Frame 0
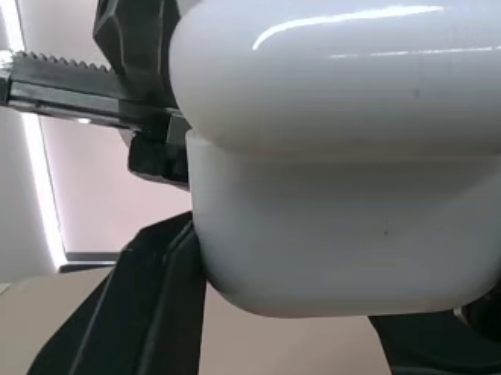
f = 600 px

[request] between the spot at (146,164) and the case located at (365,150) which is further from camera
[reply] the spot at (146,164)
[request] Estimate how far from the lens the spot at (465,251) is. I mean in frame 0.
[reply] around 3.3 inches
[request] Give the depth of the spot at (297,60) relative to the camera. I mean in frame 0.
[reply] around 2.6 inches
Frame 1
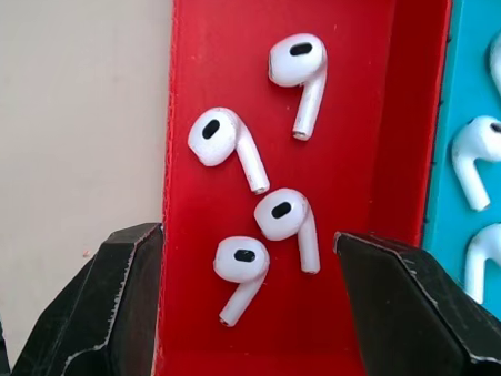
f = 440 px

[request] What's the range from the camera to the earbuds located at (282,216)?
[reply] around 5.5 inches
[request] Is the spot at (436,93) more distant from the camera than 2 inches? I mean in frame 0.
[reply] yes
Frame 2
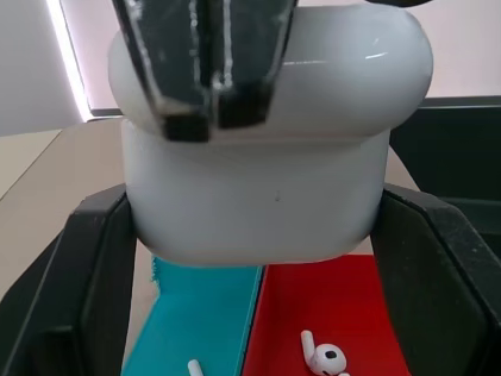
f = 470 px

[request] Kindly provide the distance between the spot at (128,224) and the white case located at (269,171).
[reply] around 1.2 inches
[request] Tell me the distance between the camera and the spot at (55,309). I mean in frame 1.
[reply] around 2.5 inches
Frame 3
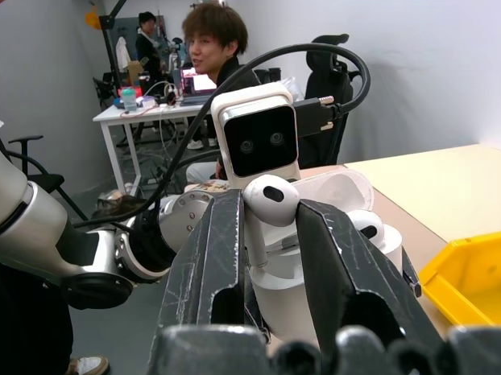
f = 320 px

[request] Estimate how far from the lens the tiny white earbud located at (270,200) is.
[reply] around 3.8 inches
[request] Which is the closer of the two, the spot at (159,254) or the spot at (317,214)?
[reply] the spot at (317,214)
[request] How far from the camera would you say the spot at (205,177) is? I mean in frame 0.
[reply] around 3.3 inches
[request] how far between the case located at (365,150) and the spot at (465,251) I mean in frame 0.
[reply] around 0.9 inches
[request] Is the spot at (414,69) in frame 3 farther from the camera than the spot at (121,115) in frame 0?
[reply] yes
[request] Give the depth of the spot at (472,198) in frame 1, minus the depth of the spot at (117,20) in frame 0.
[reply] 2.2 inches
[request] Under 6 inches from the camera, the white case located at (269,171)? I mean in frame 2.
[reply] yes
